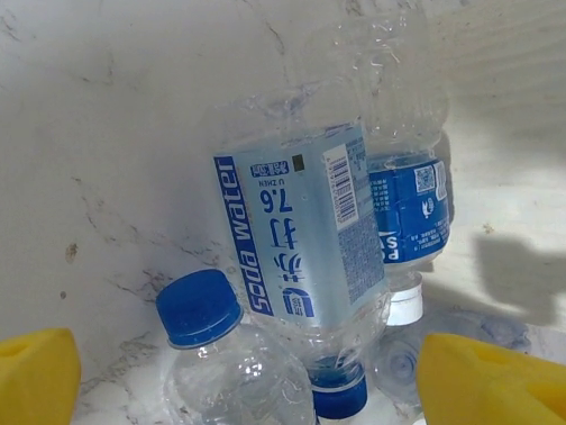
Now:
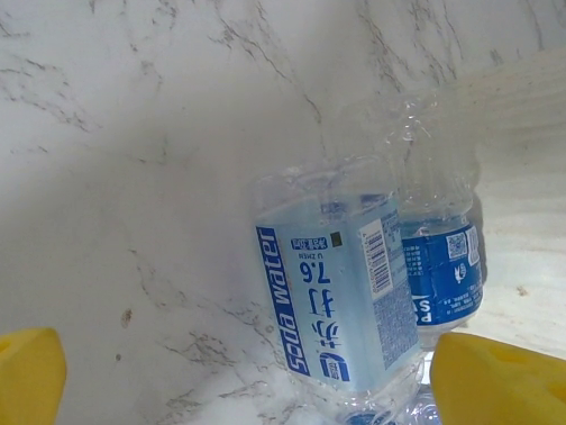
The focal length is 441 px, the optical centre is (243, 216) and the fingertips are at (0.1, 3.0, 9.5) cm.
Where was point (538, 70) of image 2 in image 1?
[508, 2]
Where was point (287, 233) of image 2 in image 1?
[246, 160]
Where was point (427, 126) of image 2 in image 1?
[395, 50]
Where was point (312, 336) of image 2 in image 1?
[275, 271]
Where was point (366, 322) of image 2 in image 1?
[331, 253]
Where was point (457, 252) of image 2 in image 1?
[425, 186]
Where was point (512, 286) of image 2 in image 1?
[479, 224]
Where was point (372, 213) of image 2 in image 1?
[336, 137]
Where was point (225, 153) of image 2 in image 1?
[178, 76]
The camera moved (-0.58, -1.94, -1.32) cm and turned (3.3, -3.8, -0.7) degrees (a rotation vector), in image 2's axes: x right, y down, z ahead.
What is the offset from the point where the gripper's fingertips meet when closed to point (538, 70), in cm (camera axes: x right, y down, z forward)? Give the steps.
Match in image 1: (508, 2)
Lens distortion: small
Without the rotation = (508, 2) rotated by (-3.3, 3.8, 0.7) degrees = (544, 28)
Parallax in y = 28 - 70 = -42 px
Pixels from centre = 28 - 216 = -188 px
Depth = (focal length * move down - pixels from centre * move ahead) / parallax = (441 * (-1.94) - (-188) * (-1.32)) / (-42) = (-855.54 - 248.16) / (-42) = -1103.7 / (-42) = 26.3 cm
Right of the camera ~ 17.9 cm
Down from the camera ~ -8.8 cm
From the fingertips = (right, down, depth) - fingertips = (17.9, -8.8, 26.3) - (0.1, 3.0, 9.5) = (17.8, -11.8, 16.8) cm
Would closing now pinch that exact spot? no
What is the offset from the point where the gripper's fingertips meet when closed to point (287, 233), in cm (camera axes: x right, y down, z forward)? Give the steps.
Match in image 1: (246, 160)
Lens distortion: small
Without the rotation = (246, 160) rotated by (-3.3, 3.8, 0.7) degrees = (276, 186)
Parallax in y = 186 - 233 = -47 px
Pixels from centre = 186 - 216 = -30 px
Depth = (focal length * move down - pixels from centre * move ahead) / parallax = (441 * (-1.94) - (-30) * (-1.32)) / (-47) = (-855.54 - 39.6) / (-47) = -895.14 / (-47) = 19.0 cm
Right of the camera = (x - centre x) * depth / focal length = (287 - 243) * 19.0 / 441 = 1.9 cm
Down from the camera = (y - centre y) * depth / focal length = (233 - 216) * 19.0 / 441 = 0.7 cm
From the fingertips = (right, down, depth) - fingertips = (1.9, 0.7, 19.0) - (0.1, 3.0, 9.5) = (1.8, -2.3, 9.5) cm
Would closing now pinch that exact spot? no
